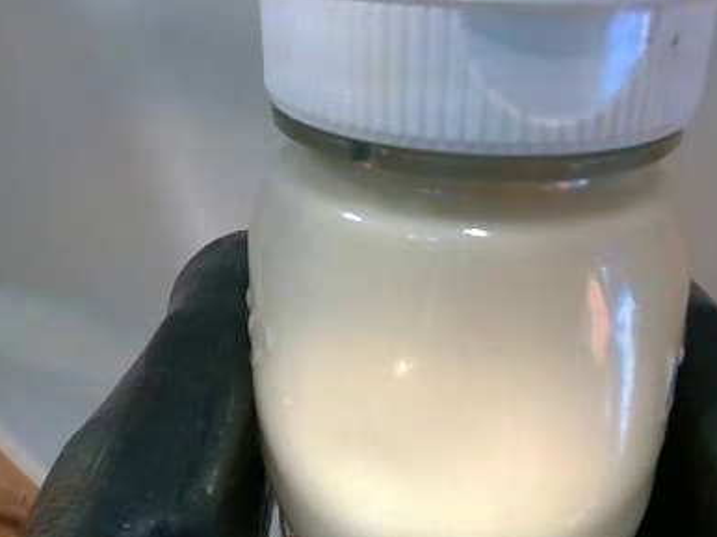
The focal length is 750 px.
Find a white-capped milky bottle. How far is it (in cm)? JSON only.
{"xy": [487, 28], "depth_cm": 5.4}
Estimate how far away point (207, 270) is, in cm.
7.5
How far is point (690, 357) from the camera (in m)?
0.07
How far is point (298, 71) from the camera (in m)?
0.06
